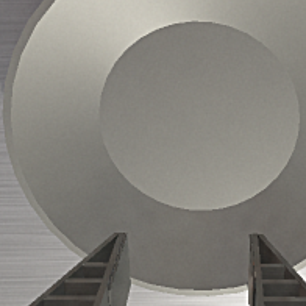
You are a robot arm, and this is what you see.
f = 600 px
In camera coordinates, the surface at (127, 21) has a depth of 0.22 metres.
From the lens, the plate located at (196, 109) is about 0.24 metres away.
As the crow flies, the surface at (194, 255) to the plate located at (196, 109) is 0.06 metres.
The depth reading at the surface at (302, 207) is 0.24 metres.
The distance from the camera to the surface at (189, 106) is 0.24 metres.
